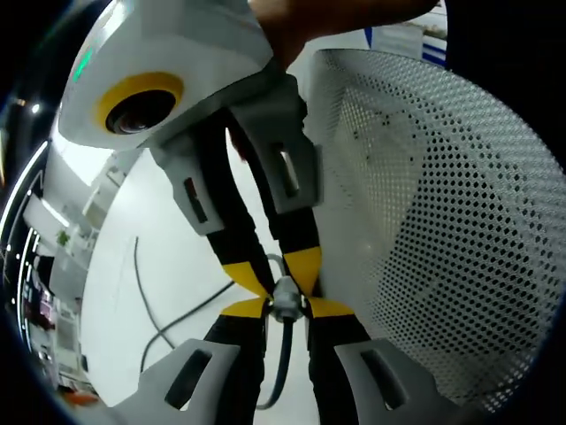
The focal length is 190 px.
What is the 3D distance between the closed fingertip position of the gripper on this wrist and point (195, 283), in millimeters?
250

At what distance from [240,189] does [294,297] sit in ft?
1.023

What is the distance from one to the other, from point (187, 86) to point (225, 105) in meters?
0.027

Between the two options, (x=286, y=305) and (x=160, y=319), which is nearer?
(x=286, y=305)

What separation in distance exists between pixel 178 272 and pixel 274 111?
1.201ft

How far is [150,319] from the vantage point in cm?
27.6

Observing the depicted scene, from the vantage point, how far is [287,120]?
7.0cm

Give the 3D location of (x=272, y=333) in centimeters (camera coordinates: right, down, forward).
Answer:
(-1.7, 15.6, 20.9)

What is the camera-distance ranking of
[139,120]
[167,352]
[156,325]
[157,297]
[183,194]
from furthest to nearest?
1. [157,297]
2. [156,325]
3. [167,352]
4. [183,194]
5. [139,120]

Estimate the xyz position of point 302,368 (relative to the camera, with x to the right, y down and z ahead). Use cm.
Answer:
(2.1, 18.9, 17.0)

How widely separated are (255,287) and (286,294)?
2.0 centimetres

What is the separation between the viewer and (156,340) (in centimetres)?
24.4

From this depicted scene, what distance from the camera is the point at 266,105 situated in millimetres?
68

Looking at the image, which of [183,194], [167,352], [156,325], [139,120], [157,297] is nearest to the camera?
[139,120]

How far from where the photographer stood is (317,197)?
0.274ft

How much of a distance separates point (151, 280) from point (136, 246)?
183mm

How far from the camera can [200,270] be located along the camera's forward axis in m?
0.304

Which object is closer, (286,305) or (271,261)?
(286,305)

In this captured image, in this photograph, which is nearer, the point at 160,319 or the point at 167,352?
the point at 167,352

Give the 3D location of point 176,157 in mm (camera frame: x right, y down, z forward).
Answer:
(-56, -29, 80)

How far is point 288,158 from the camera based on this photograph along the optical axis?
7.8 centimetres

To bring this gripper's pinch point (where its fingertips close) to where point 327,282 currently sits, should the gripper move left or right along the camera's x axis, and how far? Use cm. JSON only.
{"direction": "right", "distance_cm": 5.1}

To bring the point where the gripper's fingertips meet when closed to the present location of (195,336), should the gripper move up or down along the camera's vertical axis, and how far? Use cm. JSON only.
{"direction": "down", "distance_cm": 14.4}

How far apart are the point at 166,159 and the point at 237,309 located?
8.7 centimetres

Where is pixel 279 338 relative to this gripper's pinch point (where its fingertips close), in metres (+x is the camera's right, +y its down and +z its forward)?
(-0.011, 0.102, 0.087)

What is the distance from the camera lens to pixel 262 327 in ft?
0.242

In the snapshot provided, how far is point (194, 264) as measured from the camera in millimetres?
318
